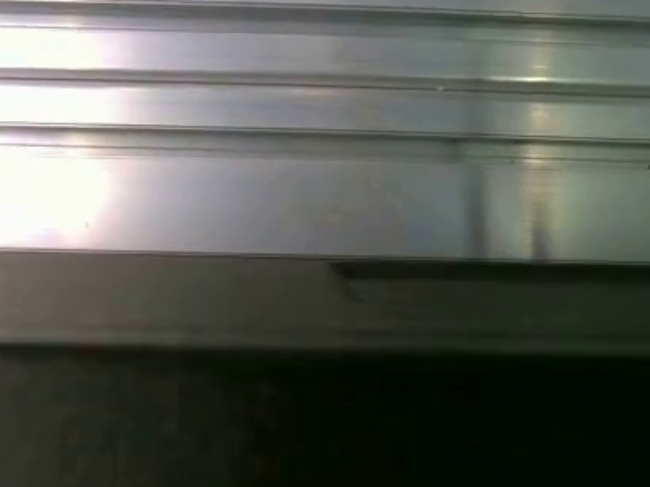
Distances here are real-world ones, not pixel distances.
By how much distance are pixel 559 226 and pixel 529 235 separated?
0.035 ft

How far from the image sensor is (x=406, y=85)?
200 mm

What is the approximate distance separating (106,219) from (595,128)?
0.535 ft

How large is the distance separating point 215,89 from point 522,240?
4.45 inches

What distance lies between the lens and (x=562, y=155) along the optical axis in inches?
8.20

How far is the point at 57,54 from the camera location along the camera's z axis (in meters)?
0.197

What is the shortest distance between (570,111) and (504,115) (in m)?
0.022

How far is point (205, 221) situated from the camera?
0.207 meters

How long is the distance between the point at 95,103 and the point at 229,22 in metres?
0.050

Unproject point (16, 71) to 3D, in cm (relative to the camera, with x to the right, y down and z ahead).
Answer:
(-9.8, -5.5, 19.8)

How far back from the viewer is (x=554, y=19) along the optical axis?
7.77 inches

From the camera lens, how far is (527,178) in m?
0.209

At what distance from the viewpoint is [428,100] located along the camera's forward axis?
201mm

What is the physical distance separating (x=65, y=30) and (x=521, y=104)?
0.148 m

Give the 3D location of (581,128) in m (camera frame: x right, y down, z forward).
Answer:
(0.084, -0.038, 0.203)

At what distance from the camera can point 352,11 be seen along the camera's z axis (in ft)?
0.649

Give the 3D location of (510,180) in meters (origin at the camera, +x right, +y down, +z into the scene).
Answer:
(0.062, -0.021, 0.208)

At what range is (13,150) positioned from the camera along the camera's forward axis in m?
0.203
